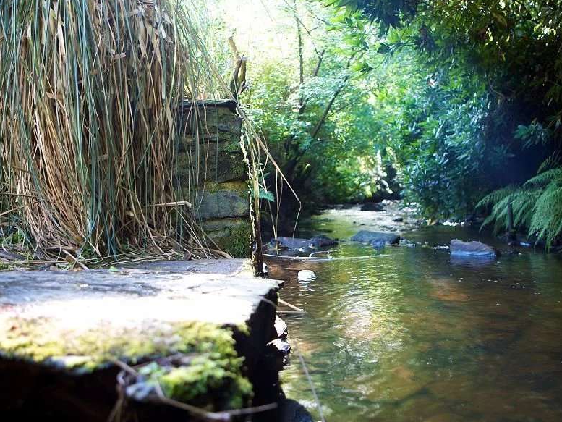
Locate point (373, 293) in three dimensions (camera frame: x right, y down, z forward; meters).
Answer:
(0.60, 0.54, 3.95)

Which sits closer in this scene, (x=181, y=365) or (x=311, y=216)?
(x=181, y=365)

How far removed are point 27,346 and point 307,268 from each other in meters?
4.04

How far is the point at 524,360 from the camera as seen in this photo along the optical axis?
96.4 inches

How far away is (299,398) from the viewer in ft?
6.66

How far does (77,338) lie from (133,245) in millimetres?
1395

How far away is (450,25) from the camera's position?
13.7ft

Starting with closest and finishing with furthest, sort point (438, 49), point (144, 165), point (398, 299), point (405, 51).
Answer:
1. point (144, 165)
2. point (398, 299)
3. point (438, 49)
4. point (405, 51)

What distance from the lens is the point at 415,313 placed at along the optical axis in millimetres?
3315

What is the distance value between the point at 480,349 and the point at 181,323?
5.94 ft

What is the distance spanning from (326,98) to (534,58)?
474 centimetres

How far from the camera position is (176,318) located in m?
1.23

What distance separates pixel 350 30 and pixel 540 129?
248 centimetres

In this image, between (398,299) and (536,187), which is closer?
(398,299)

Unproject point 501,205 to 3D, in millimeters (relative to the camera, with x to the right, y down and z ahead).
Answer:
(2666, -61, 7256)

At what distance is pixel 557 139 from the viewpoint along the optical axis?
21.2 feet

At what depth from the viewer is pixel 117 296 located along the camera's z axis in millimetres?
1497

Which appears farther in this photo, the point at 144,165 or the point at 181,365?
the point at 144,165

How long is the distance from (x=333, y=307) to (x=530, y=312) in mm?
1091

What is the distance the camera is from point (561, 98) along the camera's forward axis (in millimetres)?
4758

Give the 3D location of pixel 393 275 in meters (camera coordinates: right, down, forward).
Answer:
(0.87, 0.50, 4.68)

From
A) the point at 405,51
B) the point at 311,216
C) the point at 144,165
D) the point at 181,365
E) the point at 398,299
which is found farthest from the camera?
the point at 311,216

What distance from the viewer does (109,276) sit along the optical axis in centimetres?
185
